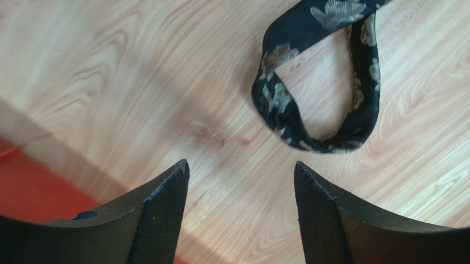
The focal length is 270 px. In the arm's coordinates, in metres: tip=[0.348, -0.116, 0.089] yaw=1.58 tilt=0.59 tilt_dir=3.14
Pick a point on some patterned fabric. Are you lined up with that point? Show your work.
Patterned fabric: at (340, 7)
Where the gripper would land: (241, 131)
Error right in the image ≈ 0.058 m
Error up in the image ≈ 0.088 m
Image right, in the arm's axes = (cos(yaw), sin(yaw)) = (cos(1.58), sin(1.58)) = (-0.009, 1.000)
Image up, in the arm's axes = (-sin(yaw), cos(yaw)) = (-1.000, -0.009)
Move = error right × image right + error up × image up = 0.058 × (-0.009, 1.000) + 0.088 × (-1.000, -0.009) = (-0.089, 0.057) m
Target = tip + move = (0.348, -0.116) + (-0.089, 0.057) = (0.259, -0.059) m
Distance to move = √((-0.089)² + 0.057²) = 0.106 m
Lined up (within 0.02 m)? 0.106 ≥ 0.02, so no
